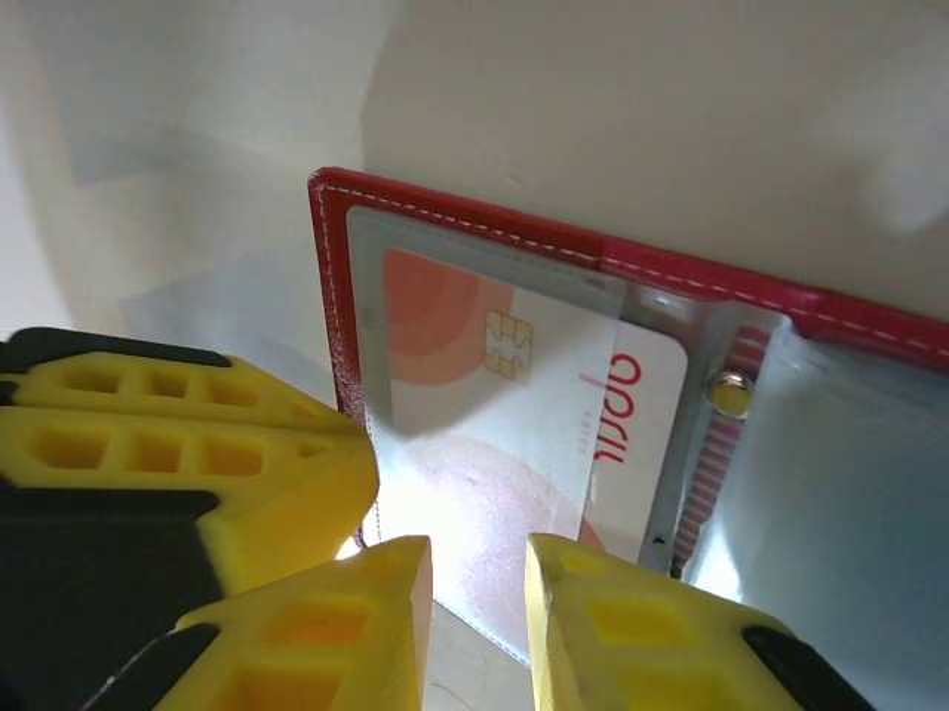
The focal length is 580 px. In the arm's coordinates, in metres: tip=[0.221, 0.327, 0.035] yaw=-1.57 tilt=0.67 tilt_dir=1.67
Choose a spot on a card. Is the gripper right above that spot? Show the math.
Card: at (504, 430)
Spot straight below the gripper: (540, 502)
Offset right in the picture ≈ -0.008 m
Offset up in the picture ≈ 0.013 m
Picture right, in the arm's axes = (cos(yaw), sin(yaw)) = (cos(-1.57), sin(-1.57)) = (0.001, -1.000)
Picture up, in the arm's axes = (-sin(yaw), cos(yaw)) = (1.000, 0.001)
Move = offset right × picture right + offset up × picture up = -0.008 × (0.001, -1.000) + 0.013 × (1.000, 0.001) = (0.013, 0.008) m
Goal = tip + move = (0.221, 0.327) + (0.013, 0.008) = (0.234, 0.335) m
Length of the move = √(0.013² + 0.008²) = 0.015 m
Lined up (within 0.02 m)? 0.015 < 0.02, so yes
